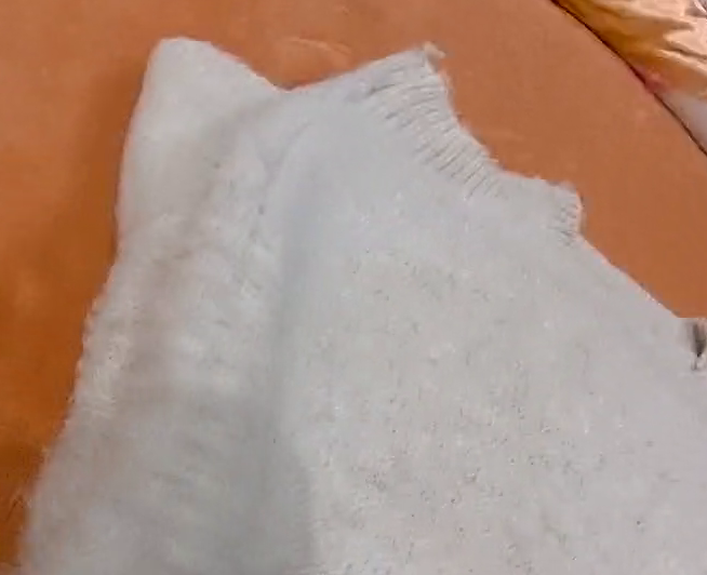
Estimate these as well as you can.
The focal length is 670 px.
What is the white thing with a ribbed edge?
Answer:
It is a sweater.
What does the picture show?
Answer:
A fuzzy white sweater with a ribbed neckline lies on an orange surface, with a bit of shiny fabric in the top right corner.
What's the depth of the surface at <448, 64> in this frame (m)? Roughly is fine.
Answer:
0.41 m
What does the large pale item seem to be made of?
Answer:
It seems to be made of a soft, fuzzy knit yarn.
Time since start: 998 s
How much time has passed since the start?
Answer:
998 seconds have passed since the start.
